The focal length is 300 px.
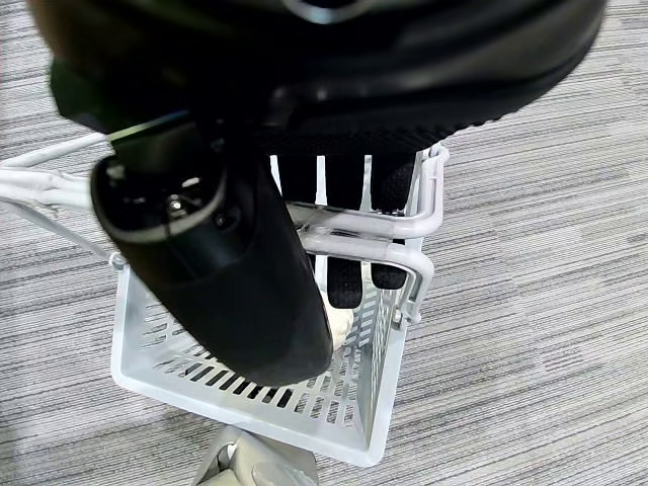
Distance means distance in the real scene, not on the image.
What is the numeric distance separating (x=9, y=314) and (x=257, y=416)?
56.3 cm

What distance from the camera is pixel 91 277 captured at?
558 mm

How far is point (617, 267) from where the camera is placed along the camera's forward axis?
25.30 inches

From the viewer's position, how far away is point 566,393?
0.582 metres

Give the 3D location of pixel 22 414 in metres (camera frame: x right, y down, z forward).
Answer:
(-0.506, 0.272, 0.503)

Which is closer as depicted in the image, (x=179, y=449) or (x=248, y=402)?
(x=248, y=402)

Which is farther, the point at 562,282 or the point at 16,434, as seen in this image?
the point at 562,282

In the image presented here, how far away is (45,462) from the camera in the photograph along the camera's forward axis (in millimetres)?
492

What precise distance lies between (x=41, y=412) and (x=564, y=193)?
1.089 m

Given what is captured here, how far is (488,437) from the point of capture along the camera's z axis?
554mm

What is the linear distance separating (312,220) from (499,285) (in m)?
0.623

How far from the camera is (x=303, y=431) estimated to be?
26.2cm

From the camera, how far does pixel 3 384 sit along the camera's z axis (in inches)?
20.07

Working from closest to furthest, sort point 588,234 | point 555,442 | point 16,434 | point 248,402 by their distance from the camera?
point 248,402
point 16,434
point 555,442
point 588,234

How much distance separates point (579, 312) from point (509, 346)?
0.169 metres

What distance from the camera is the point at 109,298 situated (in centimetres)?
55.4

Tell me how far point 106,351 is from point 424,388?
0.571m

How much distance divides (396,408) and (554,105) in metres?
0.766

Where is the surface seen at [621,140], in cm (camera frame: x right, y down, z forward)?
(69.6, -26.4, 71.2)

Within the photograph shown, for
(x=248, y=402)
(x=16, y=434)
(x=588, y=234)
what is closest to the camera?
(x=248, y=402)

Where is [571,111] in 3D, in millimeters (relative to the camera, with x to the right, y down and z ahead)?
(581, -331, 718)

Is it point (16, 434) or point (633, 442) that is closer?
point (16, 434)

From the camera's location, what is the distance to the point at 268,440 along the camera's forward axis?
0.269 m
